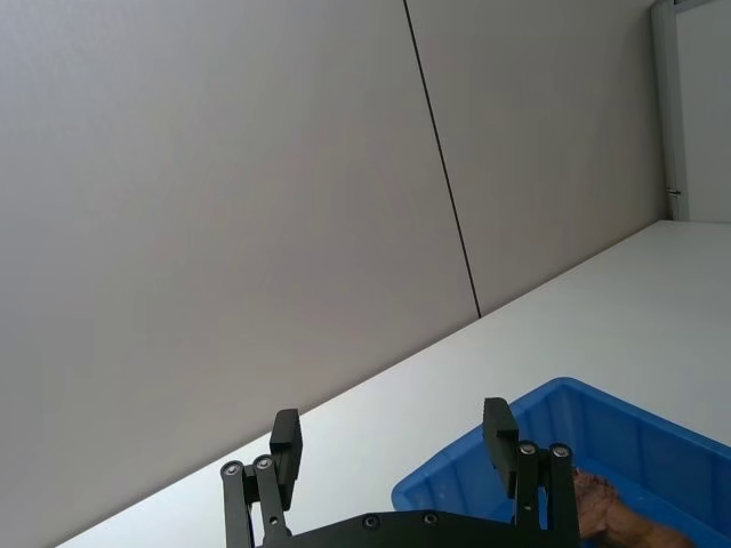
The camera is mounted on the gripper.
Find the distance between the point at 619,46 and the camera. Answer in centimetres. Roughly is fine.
68 centimeters
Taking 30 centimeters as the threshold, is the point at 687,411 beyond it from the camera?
yes
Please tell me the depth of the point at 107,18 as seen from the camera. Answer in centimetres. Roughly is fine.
40 centimeters
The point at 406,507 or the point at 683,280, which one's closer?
the point at 406,507
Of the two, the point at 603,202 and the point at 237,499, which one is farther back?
the point at 603,202
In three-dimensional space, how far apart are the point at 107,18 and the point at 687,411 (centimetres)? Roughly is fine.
61 centimeters
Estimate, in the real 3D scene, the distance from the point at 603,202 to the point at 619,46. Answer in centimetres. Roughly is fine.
24 centimeters
